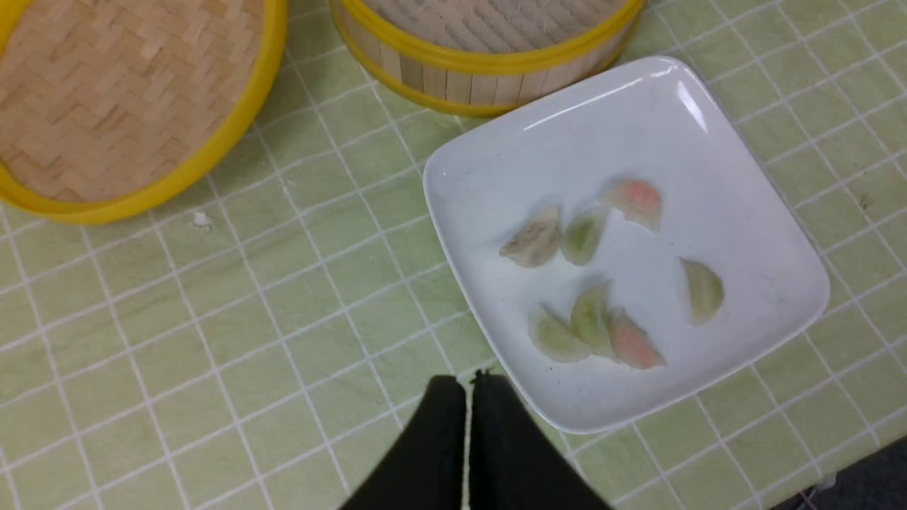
What's the camera's distance to the dumplings? (Unit: millimeters)
=> I'd say 444 mm.
Judging by the image, how wide do you think the glossy white square plate is? (Unit: millimeters)
=> About 238 mm across.
Say the depth of the glossy white square plate. (Unit: millimeters)
=> It's about 467 mm away.
Based on this photo, what's the distance between the glossy white square plate at (765, 241) and the dumplings at (591, 319)? (Unit: millimeters)
=> It comes to 144 mm.
